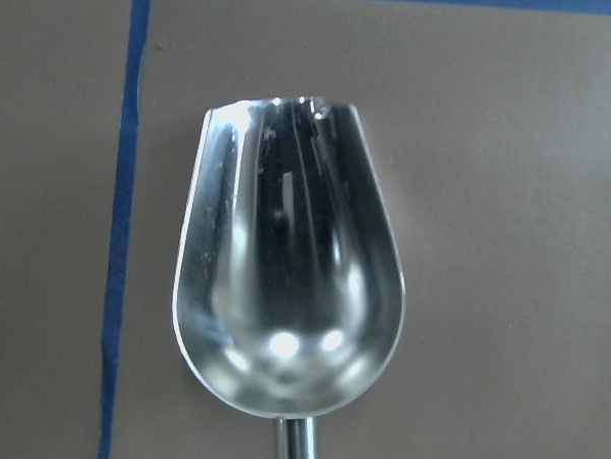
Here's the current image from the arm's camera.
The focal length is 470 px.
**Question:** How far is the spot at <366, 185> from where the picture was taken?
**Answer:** ~23.6 cm.

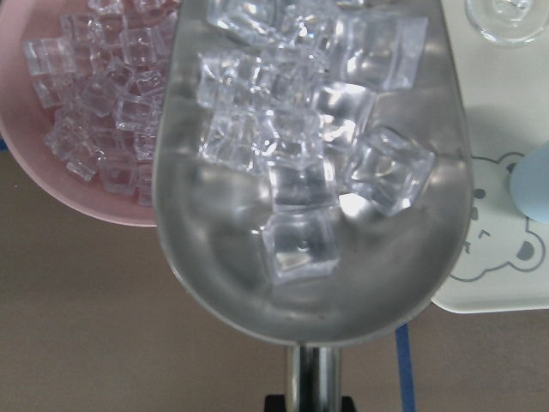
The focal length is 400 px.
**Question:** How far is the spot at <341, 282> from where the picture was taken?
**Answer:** ~12.6 cm.

